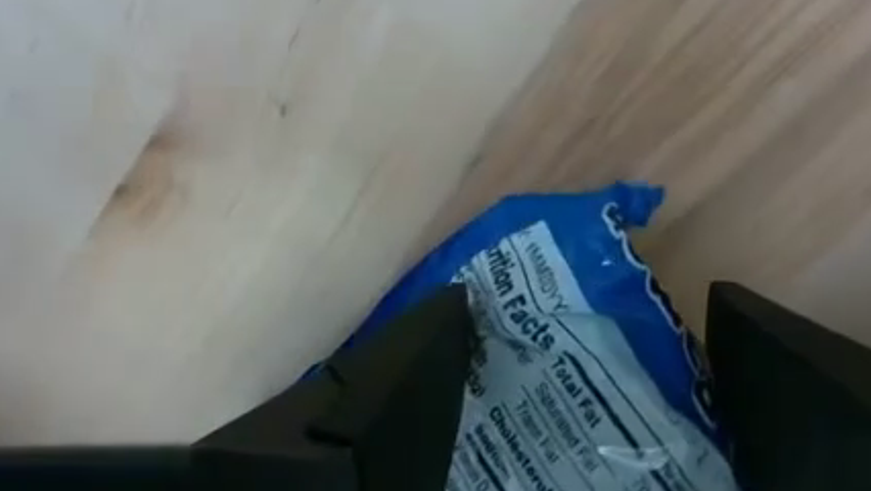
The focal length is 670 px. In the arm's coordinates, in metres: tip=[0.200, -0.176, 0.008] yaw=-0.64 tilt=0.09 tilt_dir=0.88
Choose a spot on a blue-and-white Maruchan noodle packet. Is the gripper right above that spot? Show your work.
Blue-and-white Maruchan noodle packet: at (569, 359)
Going straight down, the gripper lands at: (585, 313)
Gap right in the picture ~ -0.004 m
Gap up in the picture ~ 0.001 m
Picture right, in the arm's axes = (cos(yaw), sin(yaw)) = (cos(-0.64), sin(-0.64)) = (0.802, -0.597)
Picture up, in the arm's axes = (-sin(yaw), cos(yaw)) = (0.597, 0.802)
Move = gap right * picture right + gap up * picture up = -0.004 * (0.802, -0.597) + 0.001 * (0.597, 0.802) = (-0.003, 0.003) m
Goal = tip + move = (0.200, -0.176) + (-0.003, 0.003) = (0.197, -0.173) m
Distance to move = sqrt((-0.003)**2 + 0.003**2) = 0.004 m
Lined up (within 0.02 m)? 0.004 < 0.02, so yes
